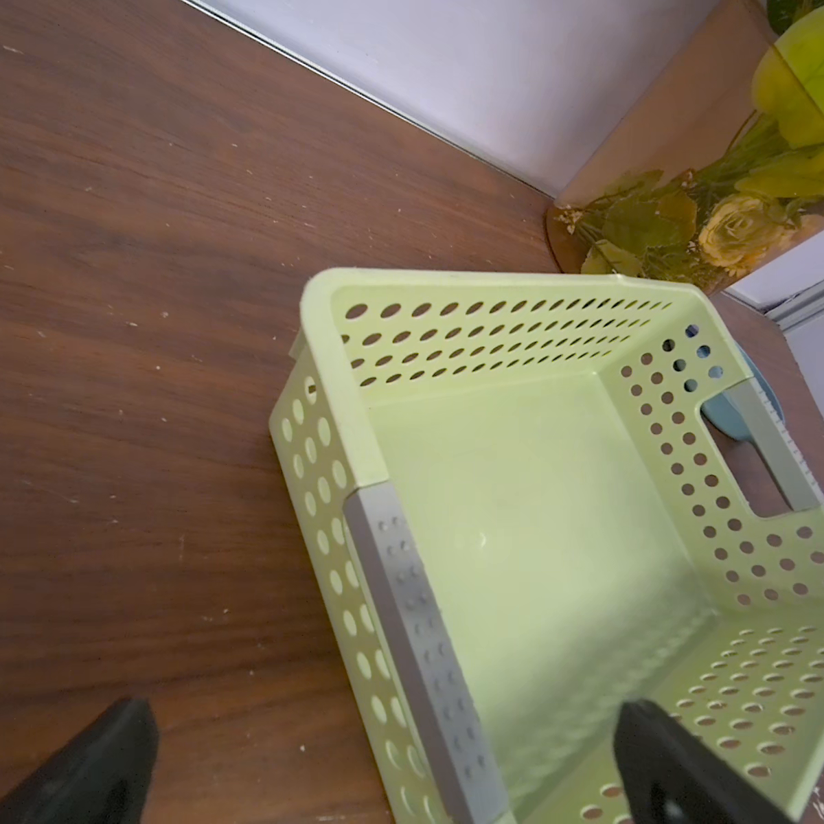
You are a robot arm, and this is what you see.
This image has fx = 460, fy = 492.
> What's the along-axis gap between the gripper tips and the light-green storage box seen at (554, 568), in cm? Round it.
The light-green storage box seen at (554, 568) is 15 cm ahead.
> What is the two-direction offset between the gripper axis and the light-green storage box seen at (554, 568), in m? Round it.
The in-plane displacement from the gripper axis to the light-green storage box seen at (554, 568) amounts to 0.10 m right and 0.09 m down.
